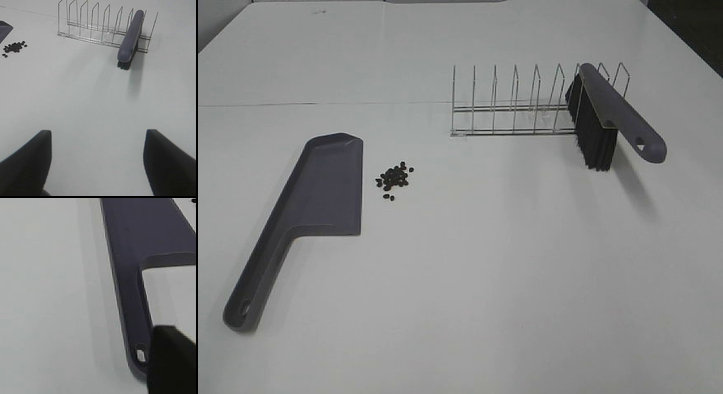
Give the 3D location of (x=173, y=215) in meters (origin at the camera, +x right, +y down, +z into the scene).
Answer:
(0.092, -0.098, 0.516)

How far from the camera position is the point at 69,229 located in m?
0.502

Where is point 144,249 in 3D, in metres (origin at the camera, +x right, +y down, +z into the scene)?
(0.053, -0.053, 0.483)

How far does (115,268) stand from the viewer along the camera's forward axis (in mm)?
466

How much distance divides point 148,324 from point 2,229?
0.211 meters

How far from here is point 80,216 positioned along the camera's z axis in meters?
0.515

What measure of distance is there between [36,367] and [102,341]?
0.221 ft

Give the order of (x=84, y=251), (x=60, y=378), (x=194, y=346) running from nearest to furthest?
(x=194, y=346) < (x=60, y=378) < (x=84, y=251)

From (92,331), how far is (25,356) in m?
0.070

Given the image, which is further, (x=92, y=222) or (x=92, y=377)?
(x=92, y=222)

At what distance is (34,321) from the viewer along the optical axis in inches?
16.78

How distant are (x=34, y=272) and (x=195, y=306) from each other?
0.173 metres

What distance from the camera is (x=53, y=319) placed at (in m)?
0.428

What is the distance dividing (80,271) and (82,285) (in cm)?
2.0

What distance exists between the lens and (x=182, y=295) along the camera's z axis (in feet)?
1.474

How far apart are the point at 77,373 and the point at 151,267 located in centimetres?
14.9

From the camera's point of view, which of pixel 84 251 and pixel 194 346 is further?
pixel 84 251

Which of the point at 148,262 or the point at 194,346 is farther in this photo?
the point at 148,262

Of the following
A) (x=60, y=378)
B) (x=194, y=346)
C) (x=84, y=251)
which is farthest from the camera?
(x=84, y=251)

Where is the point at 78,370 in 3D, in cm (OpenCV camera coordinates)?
(-1.8, 6.8, 39.7)

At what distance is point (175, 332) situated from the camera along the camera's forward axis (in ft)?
0.387

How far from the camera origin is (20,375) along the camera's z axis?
0.392 m

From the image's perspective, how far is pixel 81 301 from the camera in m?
0.442
